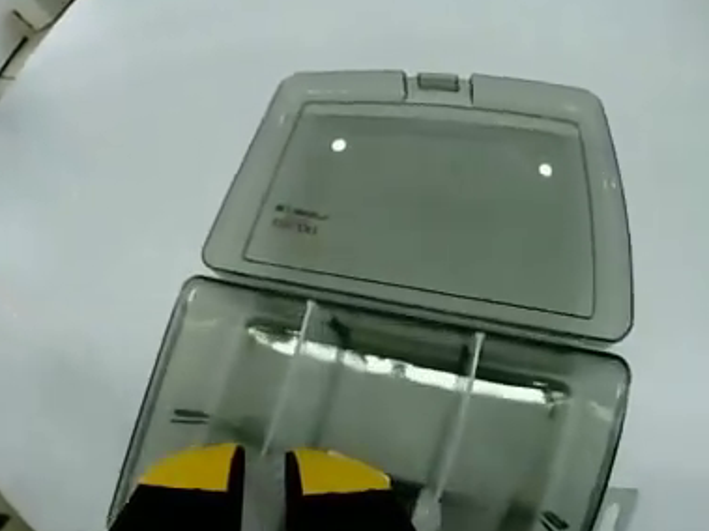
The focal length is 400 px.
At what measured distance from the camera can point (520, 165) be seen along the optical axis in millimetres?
154

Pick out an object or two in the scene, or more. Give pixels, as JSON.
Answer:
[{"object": "clear divider", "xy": [298, 376]}]

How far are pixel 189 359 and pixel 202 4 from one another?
1.184ft

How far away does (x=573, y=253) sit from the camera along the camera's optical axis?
0.434 feet

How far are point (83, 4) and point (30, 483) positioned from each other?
769mm

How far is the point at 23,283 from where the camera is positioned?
0.766 feet

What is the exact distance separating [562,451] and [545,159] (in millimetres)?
116

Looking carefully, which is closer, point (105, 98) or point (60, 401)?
point (60, 401)

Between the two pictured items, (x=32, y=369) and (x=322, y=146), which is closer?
(x=322, y=146)

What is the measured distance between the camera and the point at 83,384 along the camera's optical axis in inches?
7.34

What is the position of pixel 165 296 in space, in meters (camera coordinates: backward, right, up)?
(-0.195, -0.101, -0.017)

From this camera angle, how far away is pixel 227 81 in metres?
0.25

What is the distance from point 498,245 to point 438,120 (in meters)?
0.07

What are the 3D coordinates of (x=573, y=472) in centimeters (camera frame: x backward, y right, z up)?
(-12.5, 9.2, -7.8)

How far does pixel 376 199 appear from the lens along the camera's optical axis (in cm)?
16.1

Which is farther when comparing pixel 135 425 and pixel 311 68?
pixel 311 68

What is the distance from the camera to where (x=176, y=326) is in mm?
135

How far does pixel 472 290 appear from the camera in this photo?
13.4 centimetres
